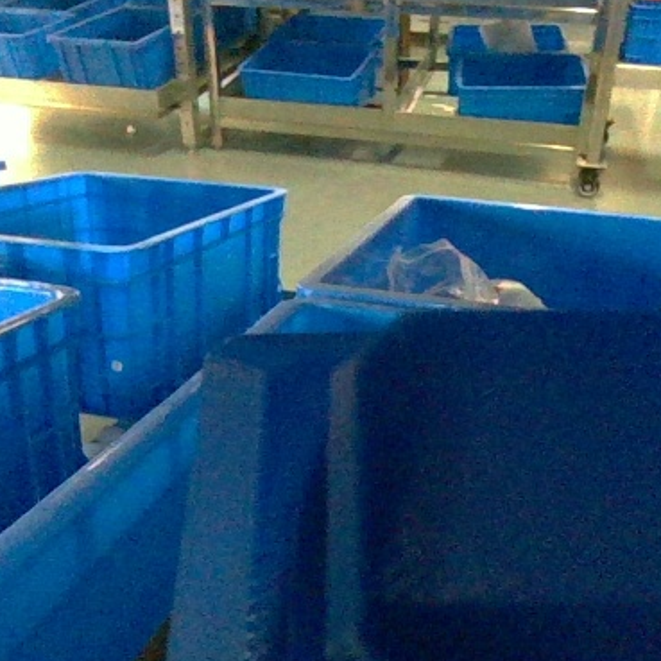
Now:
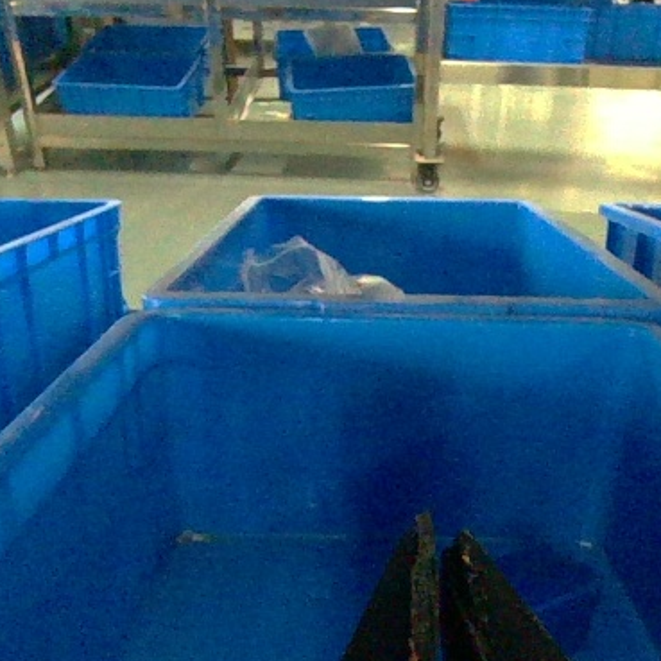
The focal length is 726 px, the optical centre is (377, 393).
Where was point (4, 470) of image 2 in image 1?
[176, 424]
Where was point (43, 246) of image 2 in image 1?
[217, 227]
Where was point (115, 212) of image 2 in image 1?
[281, 200]
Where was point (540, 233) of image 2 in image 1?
out of view
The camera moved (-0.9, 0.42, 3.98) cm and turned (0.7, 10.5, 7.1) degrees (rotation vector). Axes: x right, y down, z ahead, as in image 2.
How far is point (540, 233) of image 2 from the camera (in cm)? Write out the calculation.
Same point in image 1: out of view, so can't triangulate
Estimated depth ≈ 78.9 cm
